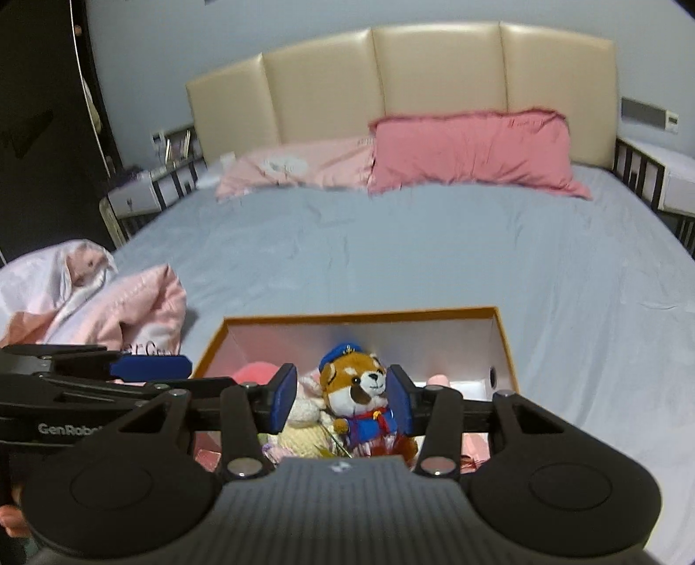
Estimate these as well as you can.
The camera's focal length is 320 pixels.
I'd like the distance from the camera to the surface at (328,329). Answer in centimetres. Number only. 33.8
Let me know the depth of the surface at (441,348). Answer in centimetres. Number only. 32.6
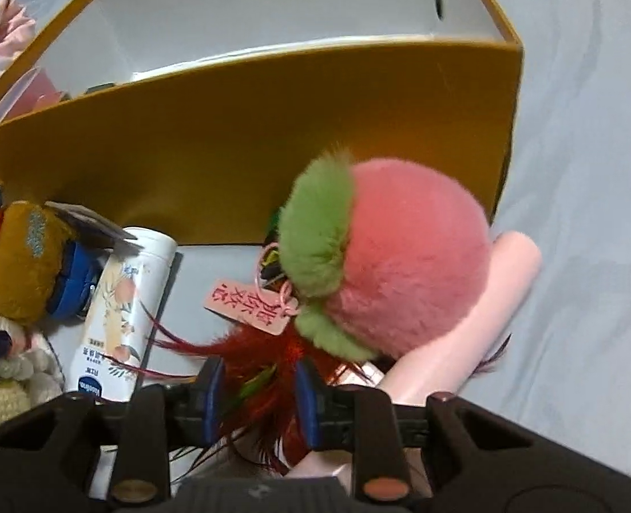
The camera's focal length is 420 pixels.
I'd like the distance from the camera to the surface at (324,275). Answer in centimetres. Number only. 16.1
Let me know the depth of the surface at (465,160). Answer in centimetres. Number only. 17.3
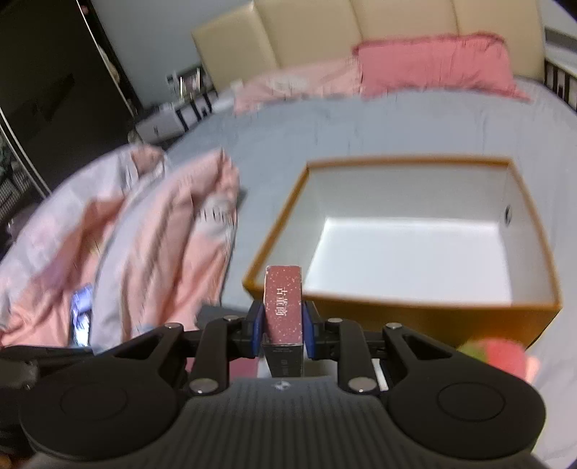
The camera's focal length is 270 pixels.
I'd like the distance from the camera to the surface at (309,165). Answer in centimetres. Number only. 37.9
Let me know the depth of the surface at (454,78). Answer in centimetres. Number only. 71.4
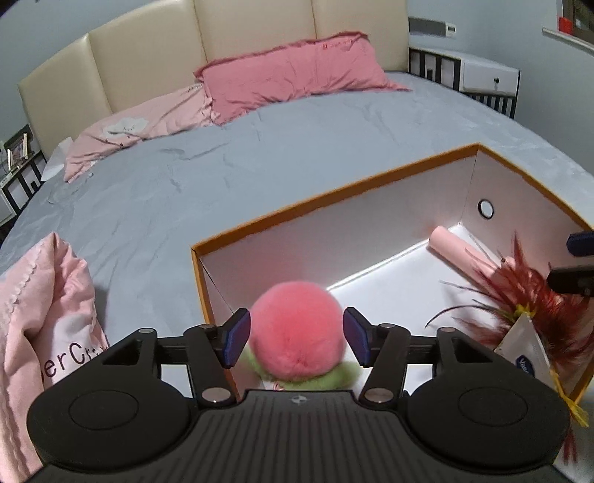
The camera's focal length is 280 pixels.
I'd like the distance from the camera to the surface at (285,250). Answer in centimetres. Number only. 22.3
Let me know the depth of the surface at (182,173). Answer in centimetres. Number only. 54.1
